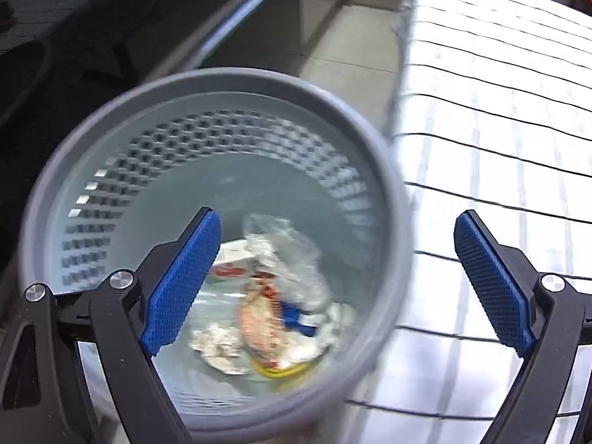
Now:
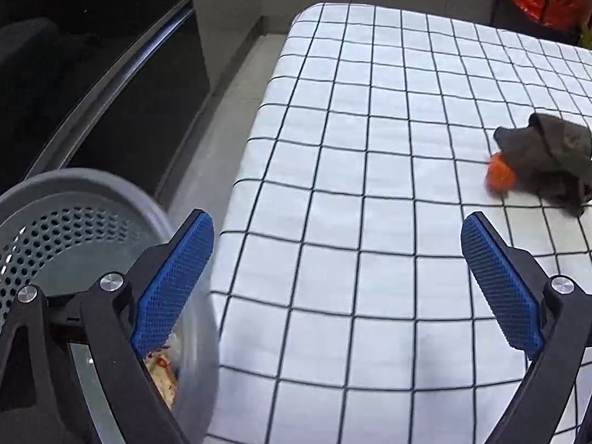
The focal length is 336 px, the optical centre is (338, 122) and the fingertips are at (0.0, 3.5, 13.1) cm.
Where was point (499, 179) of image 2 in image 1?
out of view
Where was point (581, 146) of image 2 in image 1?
out of view
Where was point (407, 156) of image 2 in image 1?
[542, 97]
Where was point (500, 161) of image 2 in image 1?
out of view
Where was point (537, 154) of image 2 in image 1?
out of view
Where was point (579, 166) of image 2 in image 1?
out of view
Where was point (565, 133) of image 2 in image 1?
out of view
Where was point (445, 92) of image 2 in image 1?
[560, 57]
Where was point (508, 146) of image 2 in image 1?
out of view
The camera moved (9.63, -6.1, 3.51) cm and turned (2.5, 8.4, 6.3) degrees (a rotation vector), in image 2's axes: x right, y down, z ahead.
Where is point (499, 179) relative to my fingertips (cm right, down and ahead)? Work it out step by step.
Same point in image 1: out of view, so can't triangulate
Depth ≈ 24.8 cm
Right of the camera ≈ 13.1 cm
Down from the camera ≈ 4.7 cm
From the fingertips = (right, down, depth) − fingertips = (13.1, 4.7, 24.8) − (0.0, 3.5, 13.1) = (13.1, 1.2, 11.7) cm
If I closed now, would that point be between the fingertips? no
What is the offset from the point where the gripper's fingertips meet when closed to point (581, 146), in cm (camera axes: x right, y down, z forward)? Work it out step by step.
Same point in image 1: out of view, so can't triangulate
Depth ≈ 22.1 cm
Right of the camera ≈ 19.8 cm
Down from the camera ≈ 2.0 cm
From the fingertips = (right, down, depth) − fingertips = (19.8, 2.0, 22.1) − (0.0, 3.5, 13.1) = (19.8, -1.5, 9.0) cm
If I closed now, would that point be between the fingertips? no
